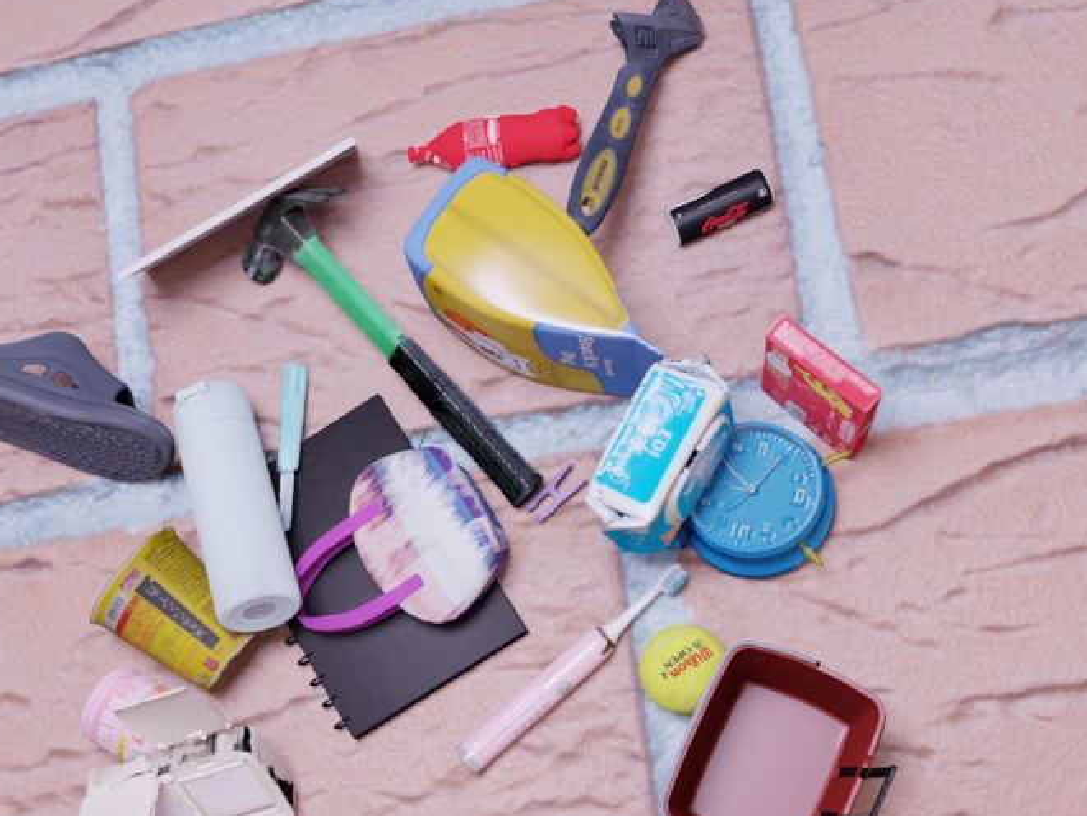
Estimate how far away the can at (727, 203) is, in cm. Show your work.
Opposite edges: (674, 227), (769, 184)
Actual span ≈ 8.2 cm
Apparent span = √((769 − 674)² + (227 − 184)²) = 104 px
Focal length ≈ 1510 px
Depth = focal length × actual span / apparent span = 1510 × 8.2 / 104 = 119.1 cm
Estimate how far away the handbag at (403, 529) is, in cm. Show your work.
Opposite edges: (297, 560), (506, 560)
Actual span ≈ 16.1 cm
Apparent span = 506 − 297 = 209 px
Depth = focal length × actual span / apparent span = 1510 × 16.1 / 209 = 116.3 cm
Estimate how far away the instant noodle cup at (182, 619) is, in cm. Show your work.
Opposite edges: (121, 566), (234, 659)
Actual span ≈ 11.6 cm
Apparent span = √((234 − 121)² + (659 − 566)²) = 146 px
Depth = focal length × actual span / apparent span = 1510 × 11.6 / 146 = 120.0 cm
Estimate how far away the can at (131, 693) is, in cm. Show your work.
Opposite edges: (142, 670), (107, 753)
Actual span ≈ 7.1 cm
Apparent span = √((142 − 107)² + (753 − 670)²) = 90 px
Depth = focal length × actual span / apparent span = 1510 × 7.1 / 90 = 119.1 cm
